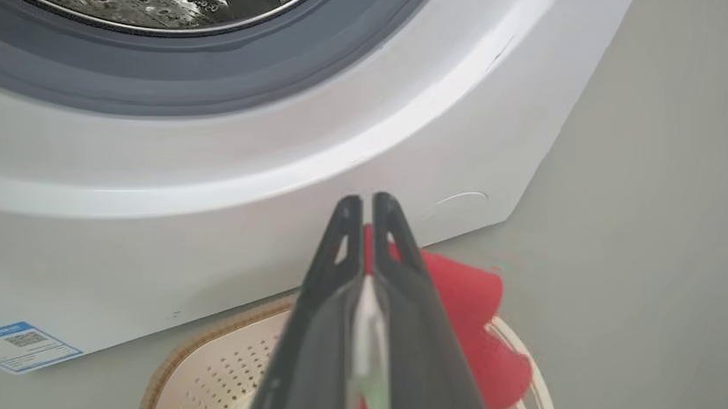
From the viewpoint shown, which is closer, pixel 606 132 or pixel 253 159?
pixel 253 159

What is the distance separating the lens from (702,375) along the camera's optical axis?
0.503 metres

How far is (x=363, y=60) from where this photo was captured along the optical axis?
302 millimetres

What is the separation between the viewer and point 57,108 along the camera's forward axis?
25.7 centimetres

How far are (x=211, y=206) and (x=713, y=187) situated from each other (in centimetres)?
74.4

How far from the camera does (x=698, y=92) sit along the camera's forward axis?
787 millimetres

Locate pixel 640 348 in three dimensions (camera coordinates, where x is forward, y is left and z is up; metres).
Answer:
(0.521, -0.336, -0.176)

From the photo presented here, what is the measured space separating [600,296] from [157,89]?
0.556 meters

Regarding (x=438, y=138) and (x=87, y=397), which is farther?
(x=87, y=397)

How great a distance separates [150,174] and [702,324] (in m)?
0.649

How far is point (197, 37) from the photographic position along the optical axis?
0.328 meters

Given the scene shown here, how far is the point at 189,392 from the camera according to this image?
0.390m

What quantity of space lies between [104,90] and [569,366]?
0.537m

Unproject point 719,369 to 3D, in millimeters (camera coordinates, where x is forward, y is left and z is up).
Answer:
(506, -427, -199)

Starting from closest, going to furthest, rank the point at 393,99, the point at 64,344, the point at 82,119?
the point at 82,119, the point at 393,99, the point at 64,344

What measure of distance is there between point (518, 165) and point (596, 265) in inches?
8.97

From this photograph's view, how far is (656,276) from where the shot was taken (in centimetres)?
57.3

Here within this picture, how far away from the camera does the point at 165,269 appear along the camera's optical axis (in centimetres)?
39.6

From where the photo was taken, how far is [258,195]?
14.00 inches

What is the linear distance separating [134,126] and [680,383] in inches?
24.48

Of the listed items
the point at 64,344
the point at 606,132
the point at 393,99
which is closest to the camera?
the point at 393,99

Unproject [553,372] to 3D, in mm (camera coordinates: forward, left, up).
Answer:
(504, -219, -196)

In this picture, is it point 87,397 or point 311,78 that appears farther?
point 87,397
